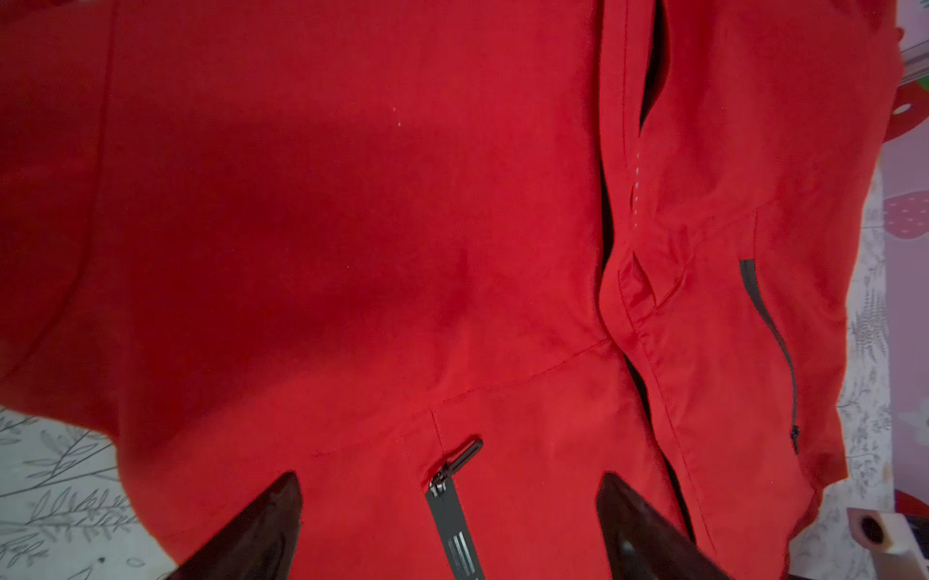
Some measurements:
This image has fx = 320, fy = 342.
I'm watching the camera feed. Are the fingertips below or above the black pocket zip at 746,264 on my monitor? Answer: below
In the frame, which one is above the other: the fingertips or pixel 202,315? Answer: pixel 202,315
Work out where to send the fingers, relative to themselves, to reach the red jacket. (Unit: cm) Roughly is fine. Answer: 7 cm to the left; 4 cm up; 7 cm forward
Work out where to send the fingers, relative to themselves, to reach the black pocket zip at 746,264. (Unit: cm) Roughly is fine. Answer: 21 cm to the right; 0 cm up; 15 cm forward
